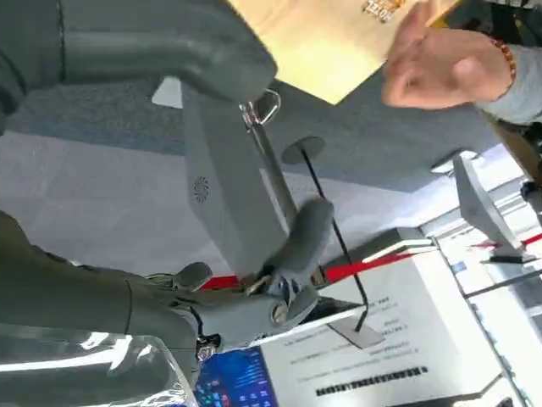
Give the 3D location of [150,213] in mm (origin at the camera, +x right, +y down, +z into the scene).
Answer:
(-801, 64, 2367)

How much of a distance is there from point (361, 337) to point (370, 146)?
1291 millimetres

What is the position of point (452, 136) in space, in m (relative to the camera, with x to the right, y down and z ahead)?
(1.373, -0.513, 2.908)

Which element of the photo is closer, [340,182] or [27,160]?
[27,160]

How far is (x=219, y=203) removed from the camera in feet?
3.760

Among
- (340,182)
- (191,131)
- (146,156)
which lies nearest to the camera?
(191,131)

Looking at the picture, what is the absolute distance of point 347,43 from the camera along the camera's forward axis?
0.501 meters

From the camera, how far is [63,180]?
68.37 inches

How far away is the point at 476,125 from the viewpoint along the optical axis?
2.886 m

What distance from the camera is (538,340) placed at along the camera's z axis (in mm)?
4860

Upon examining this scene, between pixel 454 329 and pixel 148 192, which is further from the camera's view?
pixel 454 329

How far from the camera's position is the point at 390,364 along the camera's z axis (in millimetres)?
4787

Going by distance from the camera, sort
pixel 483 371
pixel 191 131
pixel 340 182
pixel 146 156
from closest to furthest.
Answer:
1. pixel 191 131
2. pixel 146 156
3. pixel 340 182
4. pixel 483 371

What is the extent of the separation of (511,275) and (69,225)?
17.475 feet

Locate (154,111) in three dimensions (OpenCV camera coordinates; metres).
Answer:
(-0.505, -0.398, 1.548)

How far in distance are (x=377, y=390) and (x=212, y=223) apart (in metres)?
4.624

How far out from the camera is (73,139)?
1.516 meters

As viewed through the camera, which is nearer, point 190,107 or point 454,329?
point 190,107

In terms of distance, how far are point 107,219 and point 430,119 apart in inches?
87.53

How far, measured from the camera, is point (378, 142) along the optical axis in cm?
259.6

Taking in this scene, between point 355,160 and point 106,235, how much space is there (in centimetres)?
183.7

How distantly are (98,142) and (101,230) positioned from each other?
936 mm

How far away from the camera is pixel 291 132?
2100 millimetres
